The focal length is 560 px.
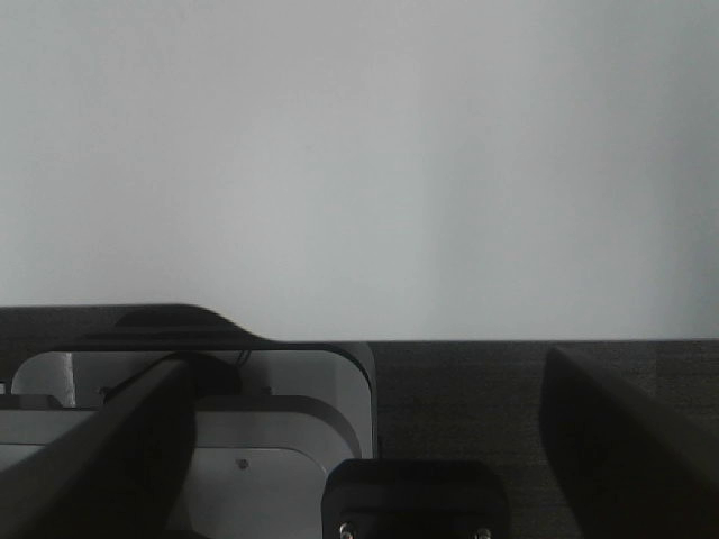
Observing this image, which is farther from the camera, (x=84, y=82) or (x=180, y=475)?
(x=84, y=82)

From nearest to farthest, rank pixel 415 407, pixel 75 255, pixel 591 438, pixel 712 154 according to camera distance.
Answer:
1. pixel 591 438
2. pixel 712 154
3. pixel 75 255
4. pixel 415 407

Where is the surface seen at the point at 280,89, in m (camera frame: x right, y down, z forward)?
(-0.044, -0.088, 0.309)

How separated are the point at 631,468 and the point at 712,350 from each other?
1.375 meters

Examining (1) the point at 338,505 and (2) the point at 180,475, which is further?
(1) the point at 338,505

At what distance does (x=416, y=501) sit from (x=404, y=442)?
1088 millimetres

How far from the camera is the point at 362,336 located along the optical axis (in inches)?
12.64

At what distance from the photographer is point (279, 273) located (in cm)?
32.1

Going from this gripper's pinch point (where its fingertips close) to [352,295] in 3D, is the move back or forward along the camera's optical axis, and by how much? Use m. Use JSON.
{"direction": "forward", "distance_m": 0.198}

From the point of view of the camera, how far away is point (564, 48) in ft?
0.958

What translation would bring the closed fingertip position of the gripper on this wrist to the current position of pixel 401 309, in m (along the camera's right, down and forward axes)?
(0.023, 0.002, 0.196)

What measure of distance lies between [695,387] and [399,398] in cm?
65.6

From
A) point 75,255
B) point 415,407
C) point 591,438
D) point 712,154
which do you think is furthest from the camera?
point 415,407

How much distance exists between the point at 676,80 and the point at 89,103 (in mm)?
315

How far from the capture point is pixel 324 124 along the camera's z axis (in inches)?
12.14

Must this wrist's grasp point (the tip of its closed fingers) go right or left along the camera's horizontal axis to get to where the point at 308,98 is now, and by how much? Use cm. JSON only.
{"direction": "left", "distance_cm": 2.8}

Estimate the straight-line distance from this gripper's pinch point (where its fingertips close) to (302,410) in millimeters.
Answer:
536

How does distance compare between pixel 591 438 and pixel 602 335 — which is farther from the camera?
pixel 602 335

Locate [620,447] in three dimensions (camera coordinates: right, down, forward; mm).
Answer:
(41, 31, 89)

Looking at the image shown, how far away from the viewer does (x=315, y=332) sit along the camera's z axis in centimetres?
32.3

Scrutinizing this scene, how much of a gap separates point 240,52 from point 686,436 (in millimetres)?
286

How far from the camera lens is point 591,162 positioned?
29.7cm

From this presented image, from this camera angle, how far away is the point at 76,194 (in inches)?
12.88

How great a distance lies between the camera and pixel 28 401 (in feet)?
2.179

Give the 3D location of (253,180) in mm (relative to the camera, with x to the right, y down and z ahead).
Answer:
(-60, -39, 316)

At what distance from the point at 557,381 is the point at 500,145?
0.210m

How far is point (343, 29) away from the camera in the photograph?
30.2 cm
